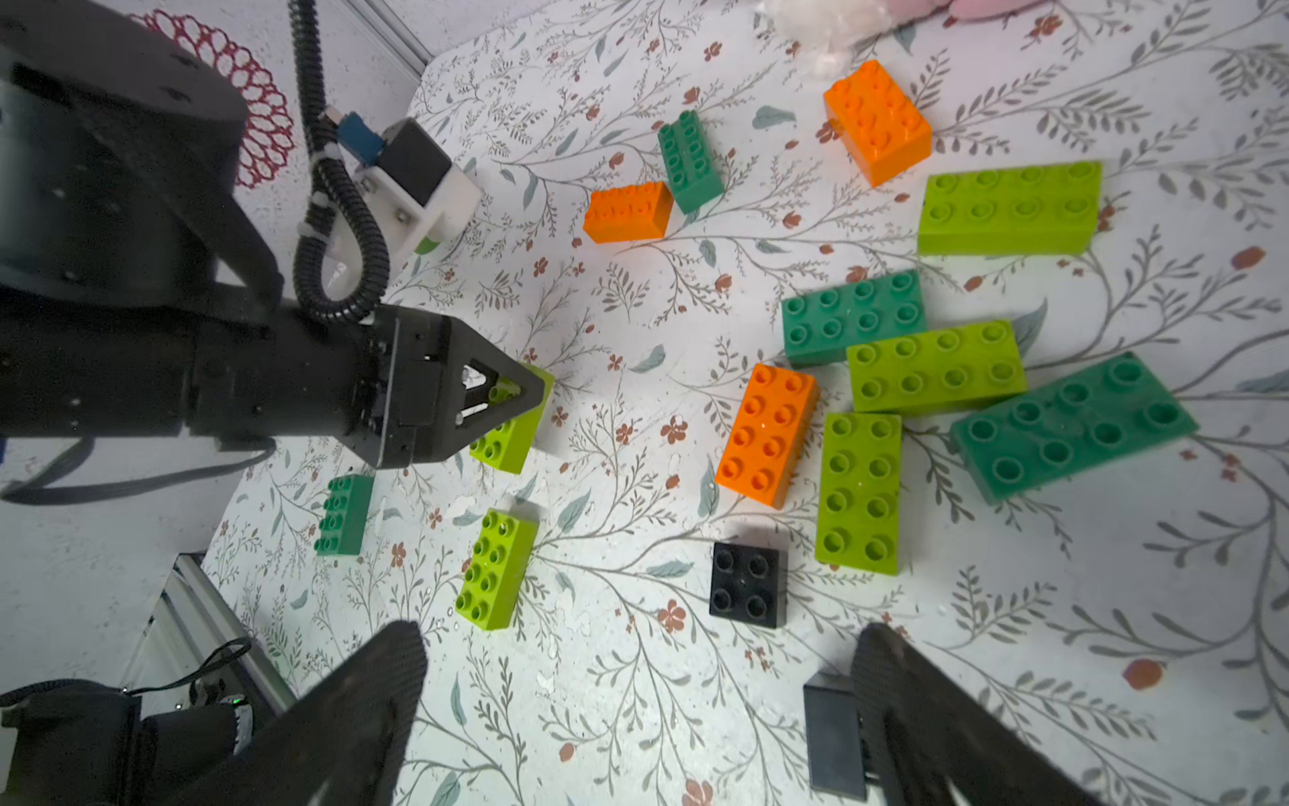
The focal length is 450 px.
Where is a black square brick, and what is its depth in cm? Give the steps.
Location: (747, 585)
Opposite edges: (711, 583), (782, 587)
Span in pixels = √((782 - 711)² + (587 - 583)²) = 71 px
Real span ≈ 3.3 cm
Depth = focal length × real span / span in pixels = 450 × 3.3 / 71 = 20.9 cm
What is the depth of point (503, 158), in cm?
47.7
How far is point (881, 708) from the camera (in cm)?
8.7
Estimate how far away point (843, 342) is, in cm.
22.3
